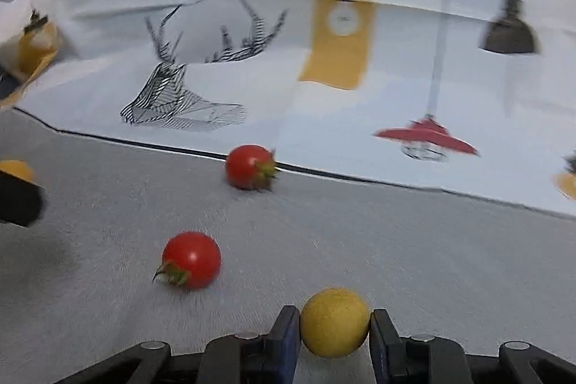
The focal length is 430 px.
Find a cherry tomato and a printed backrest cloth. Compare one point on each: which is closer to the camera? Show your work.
Cherry tomato: at (191, 259), depth ≈ 20.8 cm
Printed backrest cloth: at (529, 52), depth ≈ 36.6 cm
Depths: 20.8 < 36.6
Answer: cherry tomato
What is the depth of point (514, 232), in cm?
25.2
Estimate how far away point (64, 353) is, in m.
0.172
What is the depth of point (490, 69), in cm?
37.5
